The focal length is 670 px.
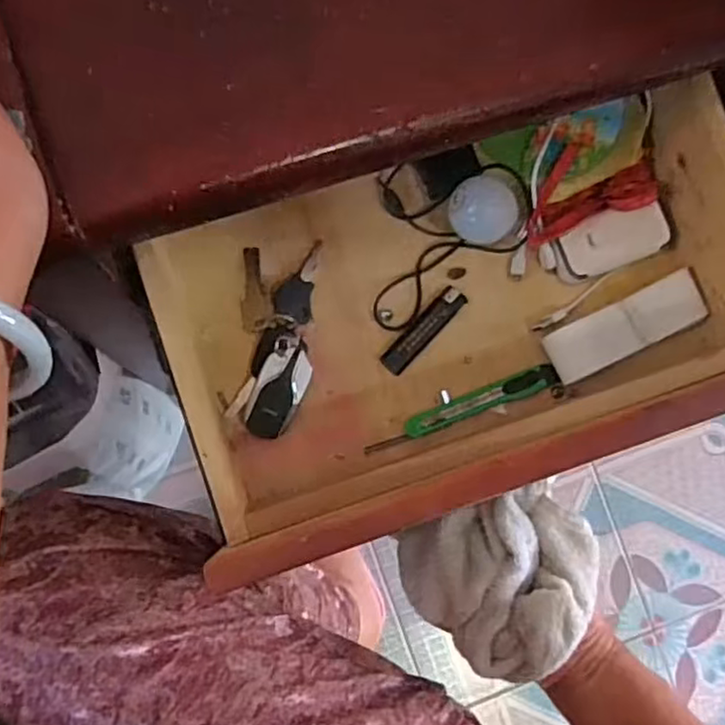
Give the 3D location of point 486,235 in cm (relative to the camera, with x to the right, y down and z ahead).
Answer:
(8.7, -8.6, 49.2)

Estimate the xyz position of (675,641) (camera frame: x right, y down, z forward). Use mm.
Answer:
(392, 355, 815)

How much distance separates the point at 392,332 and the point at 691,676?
65.4cm

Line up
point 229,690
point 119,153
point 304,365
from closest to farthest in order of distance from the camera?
point 119,153 < point 229,690 < point 304,365

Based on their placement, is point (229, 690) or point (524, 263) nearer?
point (229, 690)

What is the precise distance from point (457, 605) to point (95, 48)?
37.3cm

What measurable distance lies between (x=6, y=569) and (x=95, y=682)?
8.2 centimetres

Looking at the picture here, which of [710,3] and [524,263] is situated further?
[524,263]

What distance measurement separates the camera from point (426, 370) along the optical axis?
50.2cm

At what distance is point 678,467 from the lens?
859mm

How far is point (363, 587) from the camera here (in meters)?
0.714

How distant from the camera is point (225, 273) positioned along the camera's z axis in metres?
0.495

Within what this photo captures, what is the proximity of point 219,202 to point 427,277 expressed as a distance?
0.678 feet

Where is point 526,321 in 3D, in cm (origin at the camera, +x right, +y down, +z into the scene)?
(12.4, -2.7, 51.8)

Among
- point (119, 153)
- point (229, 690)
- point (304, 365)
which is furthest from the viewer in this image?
point (304, 365)

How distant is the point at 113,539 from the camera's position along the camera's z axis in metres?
0.398

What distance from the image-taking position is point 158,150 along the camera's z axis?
34.4 cm

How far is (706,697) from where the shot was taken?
80.9cm

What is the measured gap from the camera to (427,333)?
50.2 cm

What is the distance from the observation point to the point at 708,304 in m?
0.512

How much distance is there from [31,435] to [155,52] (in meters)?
0.272

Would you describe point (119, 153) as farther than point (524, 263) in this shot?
No

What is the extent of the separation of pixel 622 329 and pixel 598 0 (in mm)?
212
